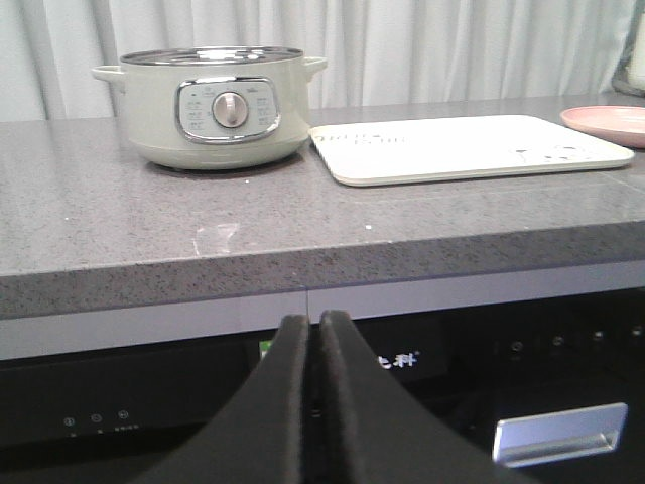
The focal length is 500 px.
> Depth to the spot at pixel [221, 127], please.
57.0 centimetres
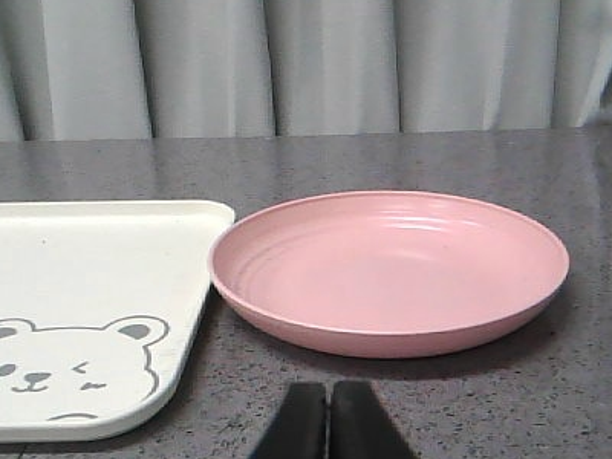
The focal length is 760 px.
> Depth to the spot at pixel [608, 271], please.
45.0 centimetres
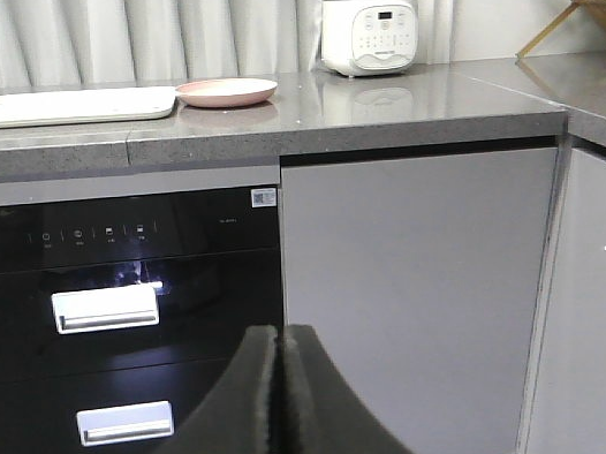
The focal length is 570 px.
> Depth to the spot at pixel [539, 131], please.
92.5 centimetres
